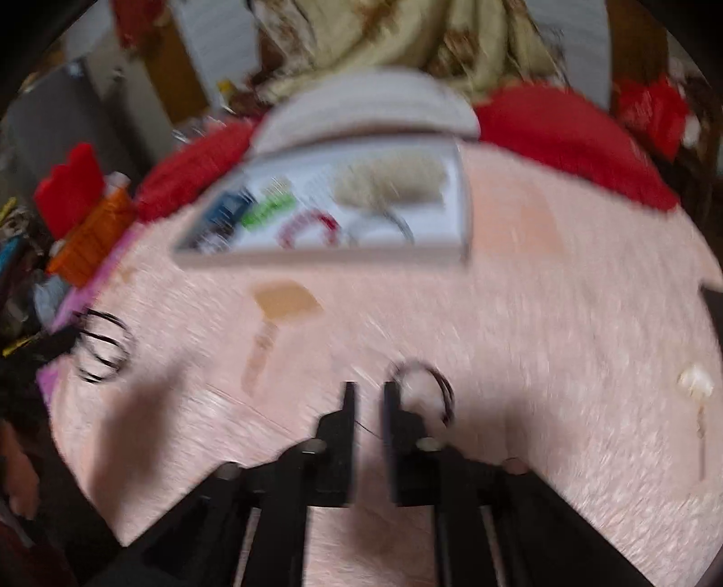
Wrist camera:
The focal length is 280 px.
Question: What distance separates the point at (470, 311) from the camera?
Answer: Approximately 189 millimeters

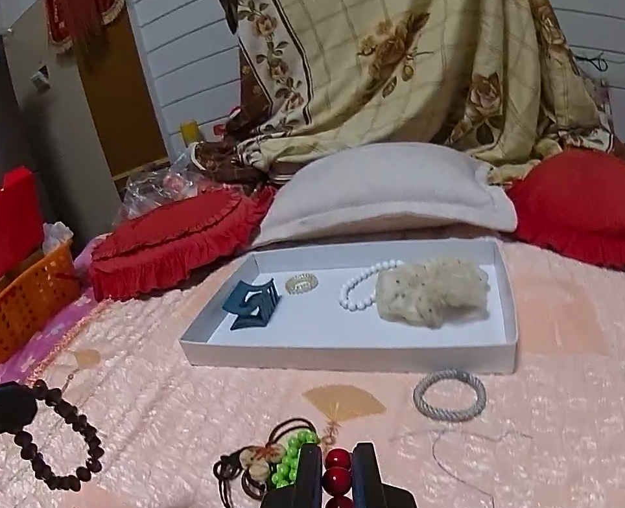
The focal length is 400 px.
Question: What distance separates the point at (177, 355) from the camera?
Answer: Approximately 442 millimeters

